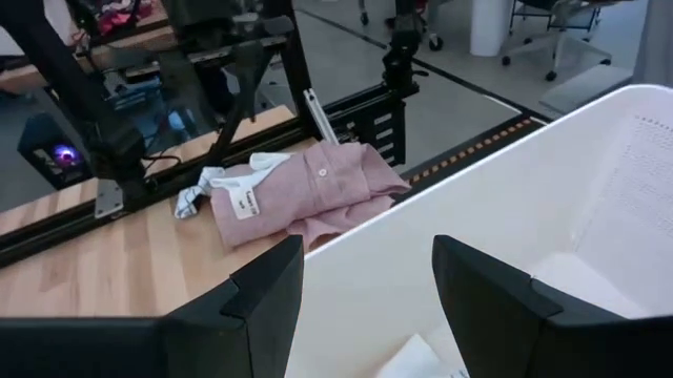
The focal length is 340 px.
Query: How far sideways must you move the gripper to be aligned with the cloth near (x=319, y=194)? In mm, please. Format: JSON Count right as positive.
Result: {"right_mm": -43}
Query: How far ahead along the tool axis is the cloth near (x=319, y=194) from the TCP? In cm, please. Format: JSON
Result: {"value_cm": 39.1}
